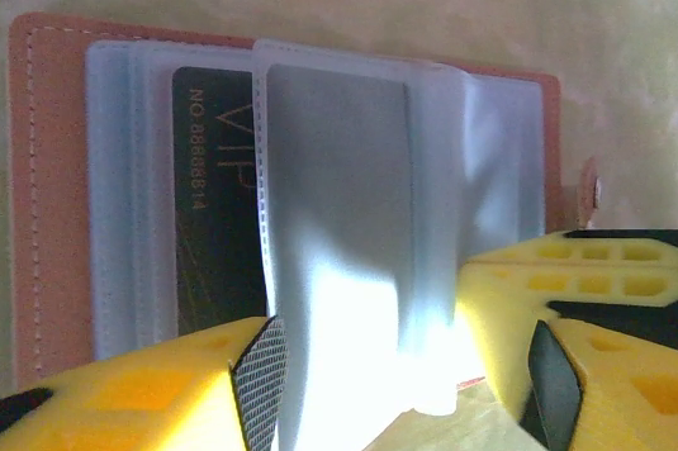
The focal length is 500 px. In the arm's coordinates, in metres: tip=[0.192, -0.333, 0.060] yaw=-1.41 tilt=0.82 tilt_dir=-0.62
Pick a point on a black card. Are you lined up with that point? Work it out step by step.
Black card: pixel (208, 213)
Going straight down, the gripper lands at: (340, 286)
Error right in the picture ~ -0.029 m
Error up in the picture ~ 0.018 m
Picture right, in the arm's axes = (cos(yaw), sin(yaw)) = (cos(-1.41), sin(-1.41)) = (0.160, -0.987)
Picture up, in the arm's axes = (-sin(yaw), cos(yaw)) = (0.987, 0.160)
Move = error right * picture right + error up * picture up = -0.029 * (0.160, -0.987) + 0.018 * (0.987, 0.160) = (0.013, 0.032) m
Goal = tip + move = (0.192, -0.333) + (0.013, 0.032) = (0.205, -0.301) m
Length of the move = sqrt(0.013**2 + 0.032**2) = 0.035 m
Lined up (within 0.02 m)? 0.035 >= 0.02, so no
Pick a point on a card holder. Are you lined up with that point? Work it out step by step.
Card holder: pixel (51, 184)
Going straight down, the gripper lands at: (340, 286)
Error right in the picture ~ -0.057 m
Error up in the picture ~ 0.023 m
Picture right, in the arm's axes = (cos(yaw), sin(yaw)) = (cos(-1.41), sin(-1.41)) = (0.160, -0.987)
Picture up, in the arm's axes = (-sin(yaw), cos(yaw)) = (0.987, 0.160)
Move = error right * picture right + error up * picture up = -0.057 * (0.160, -0.987) + 0.023 * (0.987, 0.160) = (0.014, 0.060) m
Goal = tip + move = (0.192, -0.333) + (0.014, 0.060) = (0.206, -0.273) m
Length of the move = sqrt(0.014**2 + 0.060**2) = 0.062 m
Lined up (within 0.02 m)? 0.062 >= 0.02, so no
